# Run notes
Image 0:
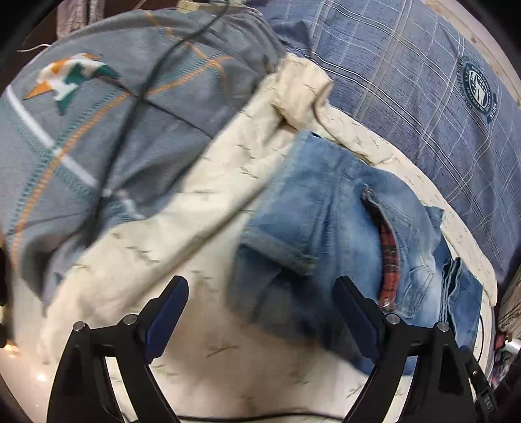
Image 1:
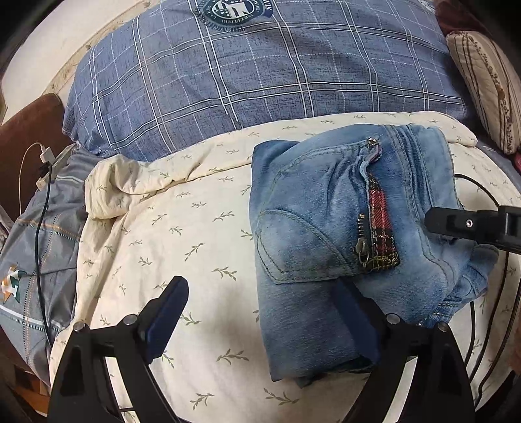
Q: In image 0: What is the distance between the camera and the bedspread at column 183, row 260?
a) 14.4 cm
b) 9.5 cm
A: a) 14.4 cm
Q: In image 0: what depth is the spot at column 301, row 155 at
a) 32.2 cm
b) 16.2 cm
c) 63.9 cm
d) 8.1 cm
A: b) 16.2 cm
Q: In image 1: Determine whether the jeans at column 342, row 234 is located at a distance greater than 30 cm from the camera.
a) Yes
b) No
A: b) No
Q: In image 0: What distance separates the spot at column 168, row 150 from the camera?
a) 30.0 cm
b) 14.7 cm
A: b) 14.7 cm
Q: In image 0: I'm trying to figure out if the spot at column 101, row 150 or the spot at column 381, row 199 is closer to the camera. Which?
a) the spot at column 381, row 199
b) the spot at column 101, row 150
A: b) the spot at column 101, row 150
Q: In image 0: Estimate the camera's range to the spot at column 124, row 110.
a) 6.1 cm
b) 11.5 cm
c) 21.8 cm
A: b) 11.5 cm
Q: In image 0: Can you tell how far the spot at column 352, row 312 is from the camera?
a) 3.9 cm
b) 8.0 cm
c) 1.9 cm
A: b) 8.0 cm
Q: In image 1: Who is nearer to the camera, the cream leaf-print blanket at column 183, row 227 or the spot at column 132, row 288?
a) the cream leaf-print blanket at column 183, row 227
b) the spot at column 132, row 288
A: b) the spot at column 132, row 288
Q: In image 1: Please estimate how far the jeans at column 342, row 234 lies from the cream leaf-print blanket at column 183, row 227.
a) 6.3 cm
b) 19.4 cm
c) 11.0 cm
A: b) 19.4 cm
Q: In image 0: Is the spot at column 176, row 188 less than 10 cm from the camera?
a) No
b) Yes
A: a) No
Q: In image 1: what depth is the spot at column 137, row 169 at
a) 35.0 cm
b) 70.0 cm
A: a) 35.0 cm
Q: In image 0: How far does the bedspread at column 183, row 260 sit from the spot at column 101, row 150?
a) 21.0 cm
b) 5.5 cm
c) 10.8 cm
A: c) 10.8 cm
